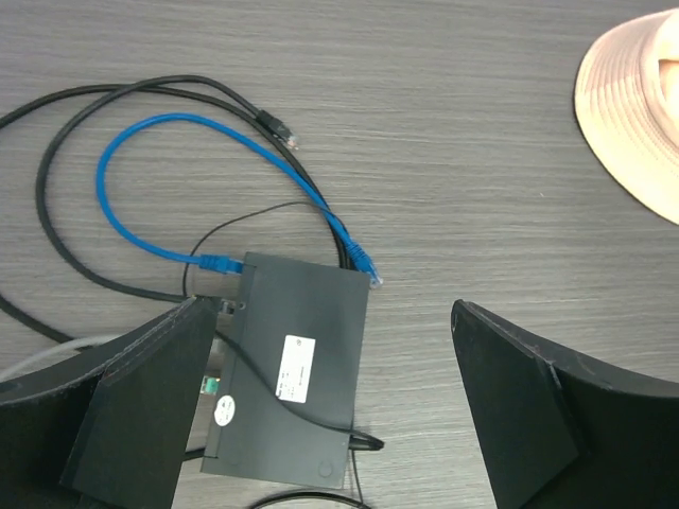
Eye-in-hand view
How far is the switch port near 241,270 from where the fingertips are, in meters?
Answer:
0.194m
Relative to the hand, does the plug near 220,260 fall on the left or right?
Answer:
Left
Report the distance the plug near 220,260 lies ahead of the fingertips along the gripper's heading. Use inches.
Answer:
4.9in
